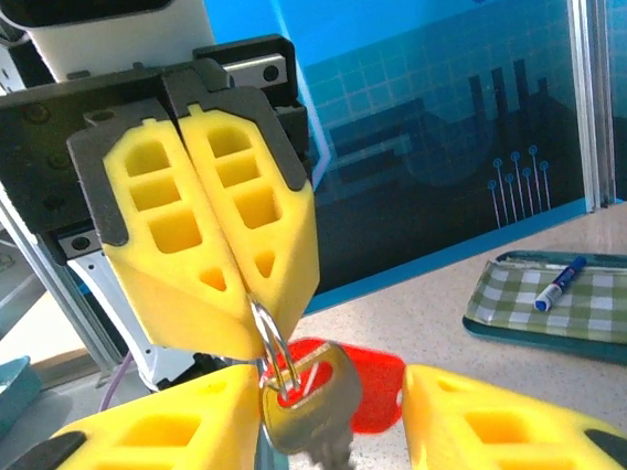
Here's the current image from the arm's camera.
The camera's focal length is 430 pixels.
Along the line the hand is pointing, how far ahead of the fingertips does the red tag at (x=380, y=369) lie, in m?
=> 0.005 m
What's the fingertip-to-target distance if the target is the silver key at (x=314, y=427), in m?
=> 0.009 m
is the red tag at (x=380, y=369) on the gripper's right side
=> Yep
